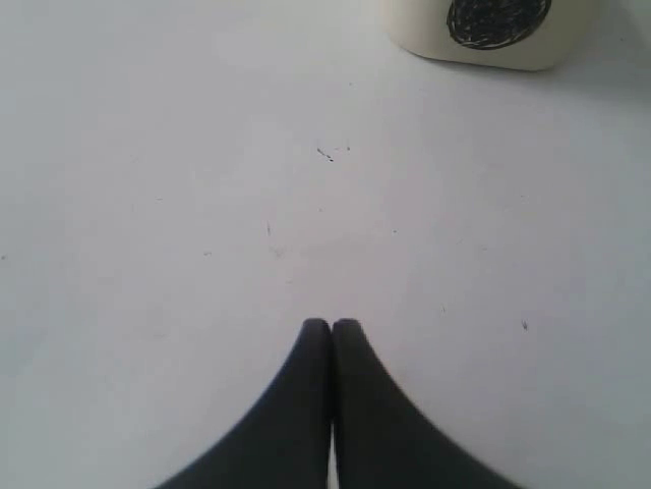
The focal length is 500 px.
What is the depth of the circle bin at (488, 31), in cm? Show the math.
Actual size ≈ 14.1 cm
Edge pixels: (390, 35), (582, 35)
Apparent size = 582 − 390 = 192 px
Distance = focal length × actual size ÷ apparent size = 500 × 14.1 ÷ 192 = 36.7 cm
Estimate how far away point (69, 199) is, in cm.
27.1
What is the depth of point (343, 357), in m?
0.096
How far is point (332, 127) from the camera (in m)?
0.334
